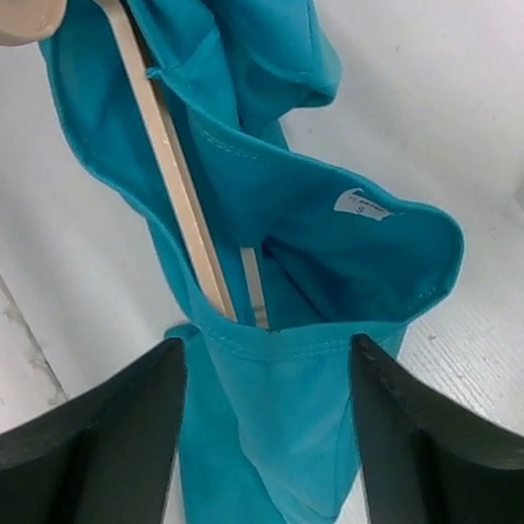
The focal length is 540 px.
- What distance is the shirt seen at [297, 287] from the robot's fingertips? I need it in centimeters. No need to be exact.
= 20
